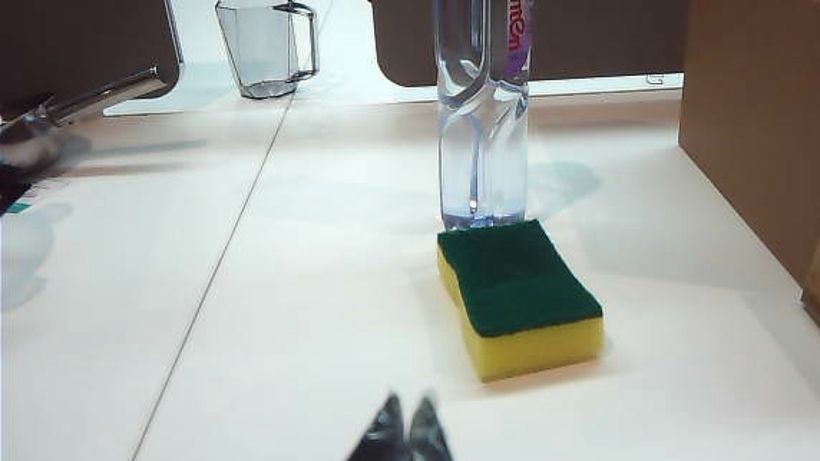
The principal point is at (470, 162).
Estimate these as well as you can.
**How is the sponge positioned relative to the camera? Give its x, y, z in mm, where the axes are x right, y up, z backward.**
[32, -82, -343]

